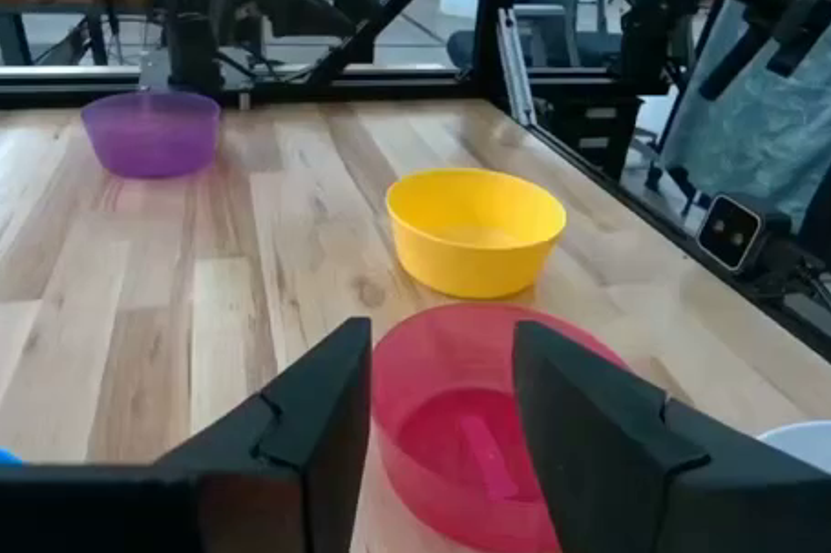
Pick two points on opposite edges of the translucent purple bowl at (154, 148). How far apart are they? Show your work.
Actual size ≈ 10.9 cm
Edges: (88, 135), (216, 135)
Size in the image = 216 − 88 = 128 px
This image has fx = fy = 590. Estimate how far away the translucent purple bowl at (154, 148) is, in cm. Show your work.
Depth = focal length × actual size ÷ size in the image = 590 × 10.9 ÷ 128 = 50.2 cm
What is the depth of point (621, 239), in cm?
47.4
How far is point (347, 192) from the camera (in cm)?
52.6
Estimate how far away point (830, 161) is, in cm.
209.5
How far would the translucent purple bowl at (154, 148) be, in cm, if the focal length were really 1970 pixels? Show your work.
Depth = focal length × actual size ÷ size in the image = 1970 × 10.9 ÷ 128 = 167.8 cm
